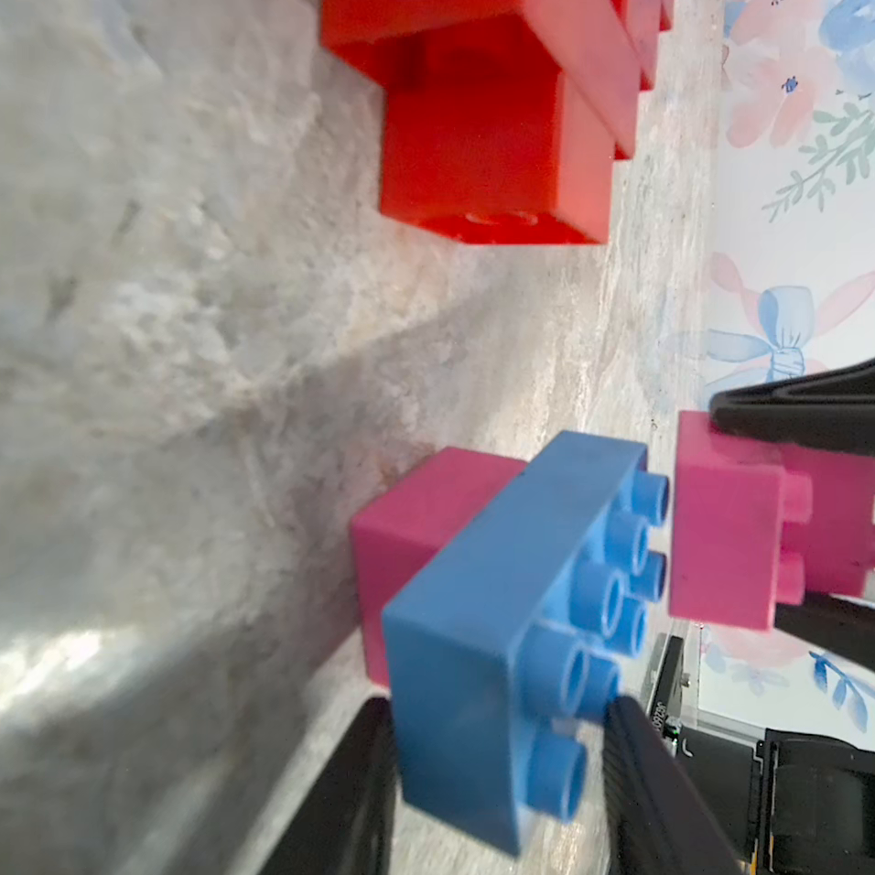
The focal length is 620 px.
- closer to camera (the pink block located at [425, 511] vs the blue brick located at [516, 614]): blue brick
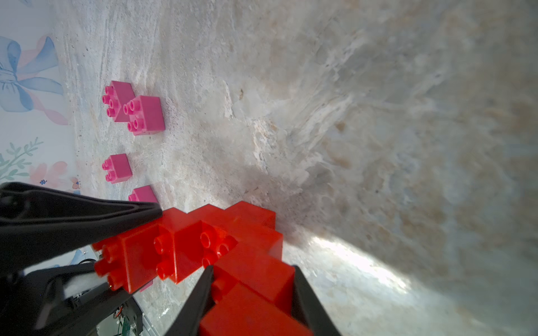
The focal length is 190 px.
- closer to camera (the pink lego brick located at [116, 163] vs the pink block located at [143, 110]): pink block
